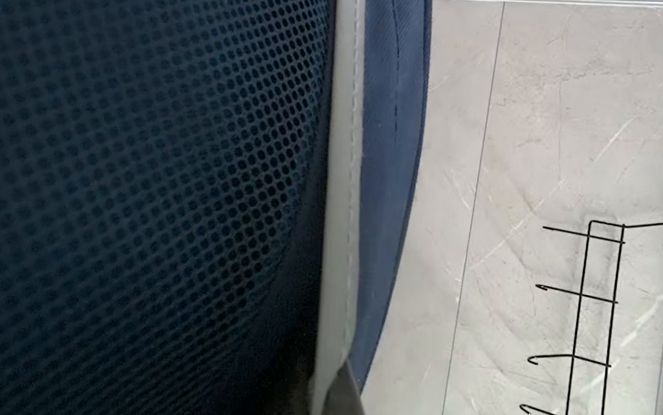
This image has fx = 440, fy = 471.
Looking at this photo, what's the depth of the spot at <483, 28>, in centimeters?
69.9
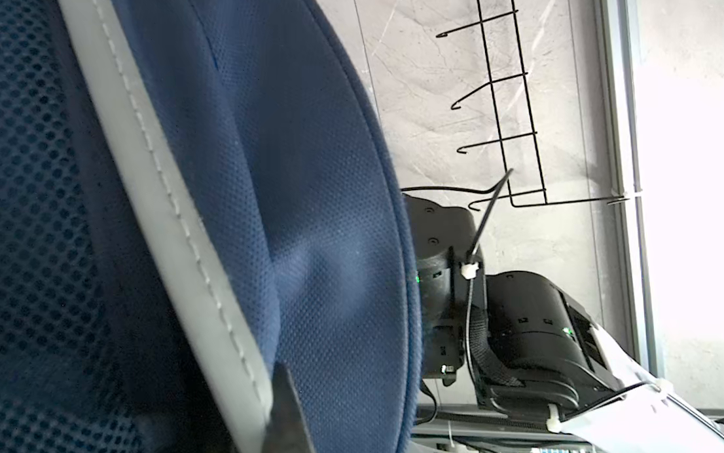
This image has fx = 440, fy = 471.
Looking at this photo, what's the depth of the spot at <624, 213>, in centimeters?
69.4
